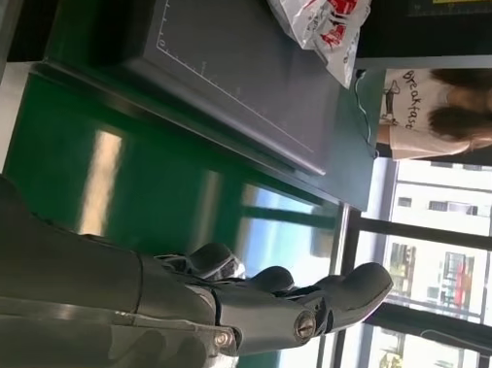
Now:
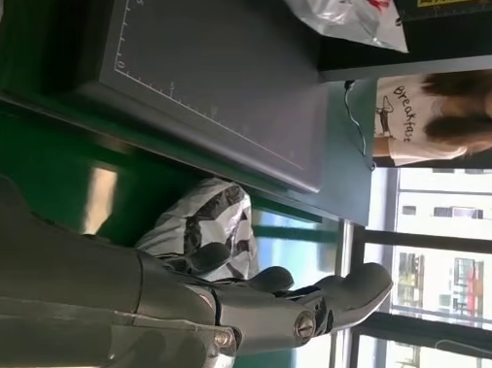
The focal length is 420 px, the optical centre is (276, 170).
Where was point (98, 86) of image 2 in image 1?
[141, 62]
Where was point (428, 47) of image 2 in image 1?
[435, 43]
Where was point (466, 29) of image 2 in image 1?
[477, 29]
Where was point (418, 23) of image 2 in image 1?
[428, 19]
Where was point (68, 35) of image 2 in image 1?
[116, 12]
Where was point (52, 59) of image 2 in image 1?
[100, 34]
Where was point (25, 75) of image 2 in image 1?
[77, 47]
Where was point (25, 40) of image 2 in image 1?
[78, 15]
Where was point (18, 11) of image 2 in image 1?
out of view
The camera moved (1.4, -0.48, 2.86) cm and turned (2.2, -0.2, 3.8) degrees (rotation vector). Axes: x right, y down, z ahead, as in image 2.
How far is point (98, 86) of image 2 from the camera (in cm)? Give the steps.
Match in image 1: (141, 62)
Lens distortion: small
Corrected for the turn = (141, 62) rotated by (-2.2, 0.2, -3.8) degrees = (138, 88)
Parallax in x = 138 - 98 = 40 px
Pixels from centre = 138 - 276 = -138 px
Depth = (focal length * move right - pixels from centre * move ahead) / parallax = (420 * 1.4 - (-138) * 2.86) / 40 = (588 - (-394.68)) / 40 = 982.68 / 40 = 24.6 cm
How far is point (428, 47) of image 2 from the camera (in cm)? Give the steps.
Match in image 1: (435, 43)
Lens distortion: small
Corrected for the turn = (435, 43) rotated by (-2.2, 0.2, -3.8) degrees = (427, 50)
Parallax in y = 50 - 47 = 3 px, too small to triangulate
Depth by eye: about 48.1 cm
